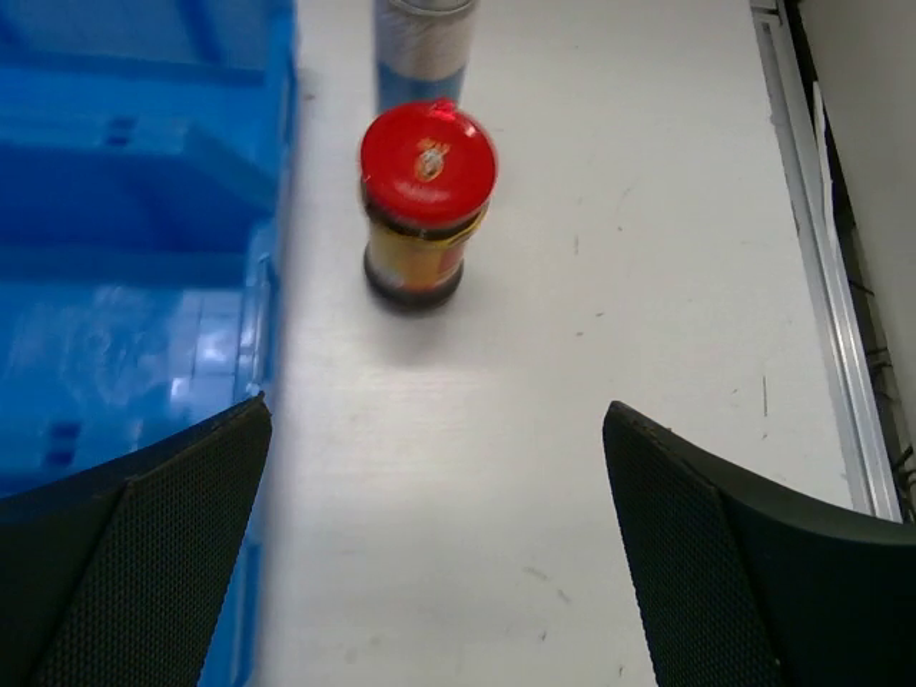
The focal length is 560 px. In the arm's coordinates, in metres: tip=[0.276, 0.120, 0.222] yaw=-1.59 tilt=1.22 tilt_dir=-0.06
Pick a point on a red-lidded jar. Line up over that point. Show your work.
Red-lidded jar: at (427, 158)
Going straight down, the gripper lands at: (405, 487)
Gap right in the picture ≈ -0.001 m
Gap up in the picture ≈ 0.138 m
Picture right, in the arm's axes = (cos(yaw), sin(yaw)) = (cos(-1.59), sin(-1.59)) = (-0.019, -1.000)
Picture up, in the arm's axes = (-sin(yaw), cos(yaw)) = (1.000, -0.019)
Move = gap right × picture right + gap up × picture up = -0.001 × (-0.019, -1.000) + 0.138 × (1.000, -0.019) = (0.138, -0.002) m
Goal = tip + move = (0.276, 0.120) + (0.138, -0.002) = (0.414, 0.118) m
Distance to move = √(0.138² + (-0.002)²) = 0.138 m
Lined up to begin with (within 0.02 m)? 0.138 ≥ 0.02, so no
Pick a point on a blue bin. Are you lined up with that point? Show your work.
Blue bin: at (125, 244)
Going straight down, the gripper lands at: (405, 487)
Gap right in the picture ≈ -0.187 m
Gap up in the picture ≈ 0.146 m
Picture right, in the arm's axes = (cos(yaw), sin(yaw)) = (cos(-1.59), sin(-1.59)) = (-0.019, -1.000)
Picture up, in the arm's axes = (-sin(yaw), cos(yaw)) = (1.000, -0.019)
Move = gap right × picture right + gap up × picture up = -0.187 × (-0.019, -1.000) + 0.146 × (1.000, -0.019) = (0.150, 0.184) m
Goal = tip + move = (0.276, 0.120) + (0.150, 0.184) = (0.426, 0.304) m
Distance to move = √(0.150² + 0.184²) = 0.237 m
Lined up (within 0.02 m)? 0.237 ≥ 0.02, so no
